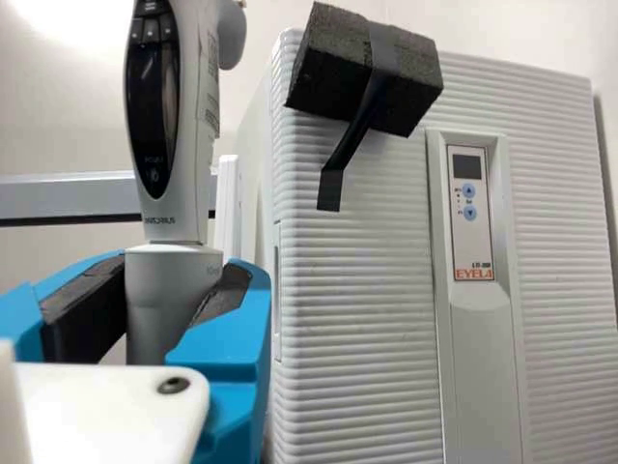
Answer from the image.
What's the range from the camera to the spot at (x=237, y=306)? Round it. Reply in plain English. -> Along the camera's viewing axis, the spot at (x=237, y=306) is 10 cm out.
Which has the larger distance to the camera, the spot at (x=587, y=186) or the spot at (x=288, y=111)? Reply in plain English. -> Out of the spot at (x=587, y=186) and the spot at (x=288, y=111), the one further from the camera is the spot at (x=587, y=186).
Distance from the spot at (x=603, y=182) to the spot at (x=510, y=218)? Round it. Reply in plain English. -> Straight-line distance, the spot at (x=510, y=218) to the spot at (x=603, y=182): 13 cm.
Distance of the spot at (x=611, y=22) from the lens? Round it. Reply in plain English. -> In camera coordinates, the spot at (x=611, y=22) has a depth of 44 cm.
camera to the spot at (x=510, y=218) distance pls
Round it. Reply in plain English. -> The spot at (x=510, y=218) appears at a camera distance of 38 cm.
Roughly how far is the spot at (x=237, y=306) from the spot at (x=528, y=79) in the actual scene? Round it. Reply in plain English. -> The actual distance between the spot at (x=237, y=306) and the spot at (x=528, y=79) is close to 42 cm.
